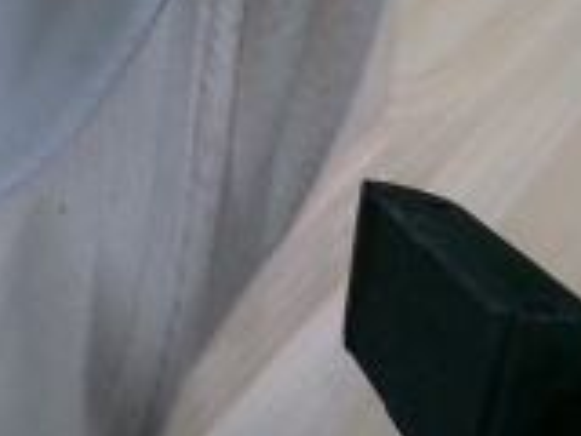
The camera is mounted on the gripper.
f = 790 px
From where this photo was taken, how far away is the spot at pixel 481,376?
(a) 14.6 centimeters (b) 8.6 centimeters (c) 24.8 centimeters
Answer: (b)
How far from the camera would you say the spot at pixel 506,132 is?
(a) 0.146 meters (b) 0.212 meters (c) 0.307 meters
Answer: (c)
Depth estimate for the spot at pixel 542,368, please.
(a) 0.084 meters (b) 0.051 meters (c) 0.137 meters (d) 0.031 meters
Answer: (a)
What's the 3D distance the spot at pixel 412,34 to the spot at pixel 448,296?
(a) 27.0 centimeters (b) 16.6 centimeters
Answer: (a)
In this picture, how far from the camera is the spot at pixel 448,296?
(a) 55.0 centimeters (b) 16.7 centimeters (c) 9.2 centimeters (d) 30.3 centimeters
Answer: (c)
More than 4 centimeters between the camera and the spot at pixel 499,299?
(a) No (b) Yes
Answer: (b)
